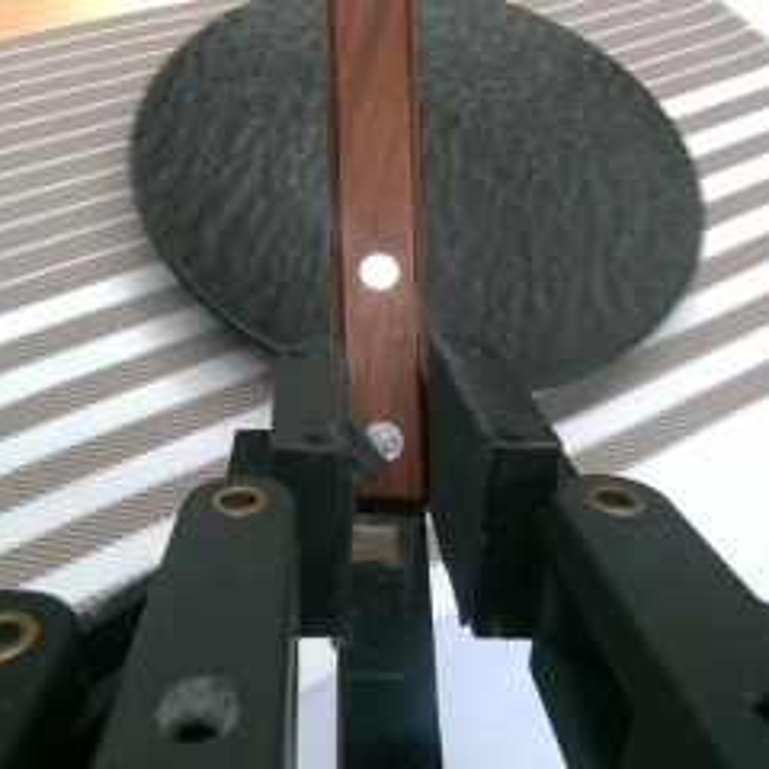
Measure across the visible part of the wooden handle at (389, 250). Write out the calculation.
True size ≈ 1.2 cm
Opposite edges: (337, 252), (420, 249)
Size in pixels = √((420 − 337)² + (252 − 249)²) = 83 px
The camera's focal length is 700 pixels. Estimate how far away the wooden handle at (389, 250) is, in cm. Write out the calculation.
Depth = focal length × true size ÷ size in pixels = 700 × 1.2 ÷ 83 = 10.1 cm
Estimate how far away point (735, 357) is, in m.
0.25
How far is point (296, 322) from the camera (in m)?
0.22
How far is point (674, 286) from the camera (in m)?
0.23
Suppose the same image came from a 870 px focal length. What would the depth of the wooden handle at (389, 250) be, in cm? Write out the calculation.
Depth = focal length × true size ÷ size in pixels = 870 × 1.2 ÷ 83 = 12.6 cm
